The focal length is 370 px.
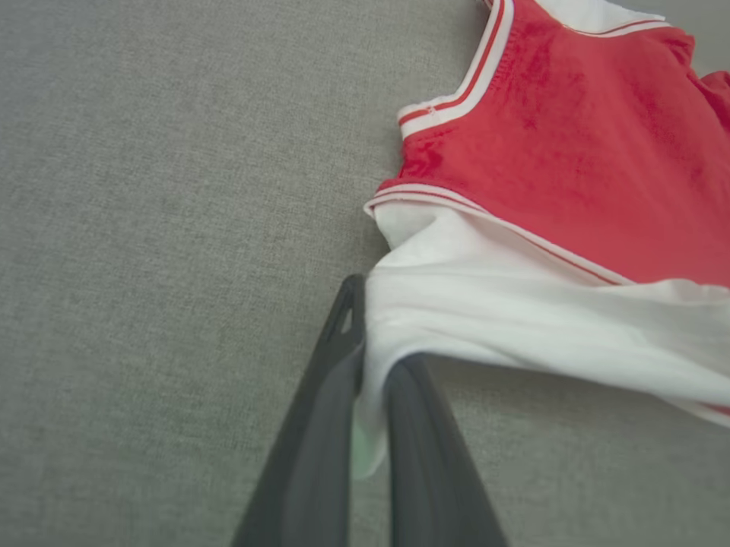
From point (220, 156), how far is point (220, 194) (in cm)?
2.2

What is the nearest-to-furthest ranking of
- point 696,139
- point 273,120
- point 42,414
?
point 42,414
point 273,120
point 696,139

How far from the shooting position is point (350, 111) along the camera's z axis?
0.20 meters

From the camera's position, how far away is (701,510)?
0.16 meters

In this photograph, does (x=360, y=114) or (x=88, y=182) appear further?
(x=360, y=114)

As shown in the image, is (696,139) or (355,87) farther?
(696,139)

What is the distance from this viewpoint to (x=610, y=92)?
0.790 feet

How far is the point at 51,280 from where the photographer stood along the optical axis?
13.7 centimetres

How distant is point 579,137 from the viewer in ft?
0.71

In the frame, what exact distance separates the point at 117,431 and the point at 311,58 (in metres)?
0.21

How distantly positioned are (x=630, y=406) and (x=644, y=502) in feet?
0.13

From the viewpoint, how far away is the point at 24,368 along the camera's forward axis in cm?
12.6

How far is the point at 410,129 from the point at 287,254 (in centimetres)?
9.7

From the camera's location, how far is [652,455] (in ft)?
0.54

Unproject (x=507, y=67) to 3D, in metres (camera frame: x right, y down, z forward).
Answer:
(0.090, -0.130, 0.231)

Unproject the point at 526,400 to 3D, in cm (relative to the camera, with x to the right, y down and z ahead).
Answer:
(6.9, 5.5, 16.2)

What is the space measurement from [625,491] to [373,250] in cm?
15.0

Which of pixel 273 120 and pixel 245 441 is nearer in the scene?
pixel 245 441

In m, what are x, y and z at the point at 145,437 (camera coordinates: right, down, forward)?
(-0.078, 0.058, 0.128)

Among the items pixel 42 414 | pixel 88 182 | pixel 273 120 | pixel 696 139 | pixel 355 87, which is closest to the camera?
pixel 42 414

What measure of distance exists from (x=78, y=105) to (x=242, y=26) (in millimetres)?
103

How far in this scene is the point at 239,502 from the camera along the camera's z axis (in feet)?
0.42

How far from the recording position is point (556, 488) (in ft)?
0.51
